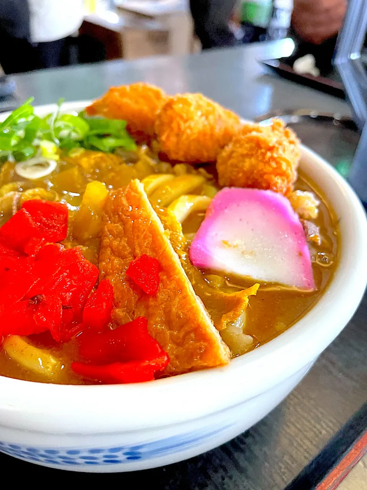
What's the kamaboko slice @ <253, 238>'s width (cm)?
4.5 cm
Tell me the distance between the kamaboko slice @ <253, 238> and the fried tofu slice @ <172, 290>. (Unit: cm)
5.0 cm
